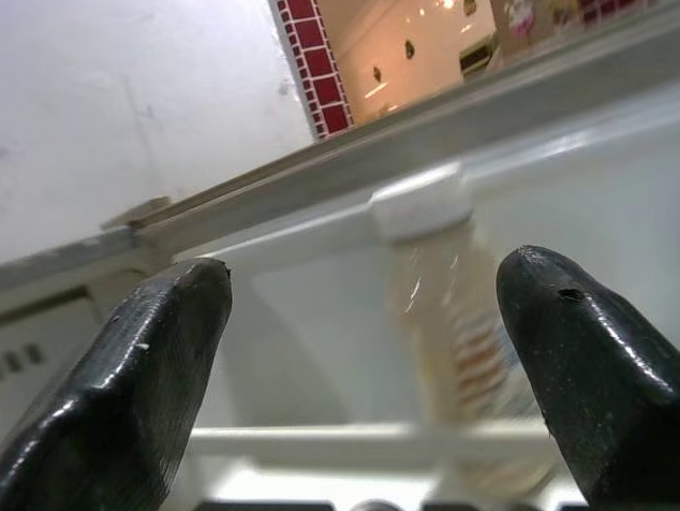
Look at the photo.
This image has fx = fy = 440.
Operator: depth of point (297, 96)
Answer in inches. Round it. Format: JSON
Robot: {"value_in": 33}
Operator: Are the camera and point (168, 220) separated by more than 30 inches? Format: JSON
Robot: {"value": false}
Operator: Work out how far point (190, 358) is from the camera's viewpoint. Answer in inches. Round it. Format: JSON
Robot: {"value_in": 3}
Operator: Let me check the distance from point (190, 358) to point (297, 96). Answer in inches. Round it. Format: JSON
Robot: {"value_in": 33}
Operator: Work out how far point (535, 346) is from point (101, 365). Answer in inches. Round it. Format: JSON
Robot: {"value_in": 3}
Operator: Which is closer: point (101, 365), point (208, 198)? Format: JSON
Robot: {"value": "point (101, 365)"}
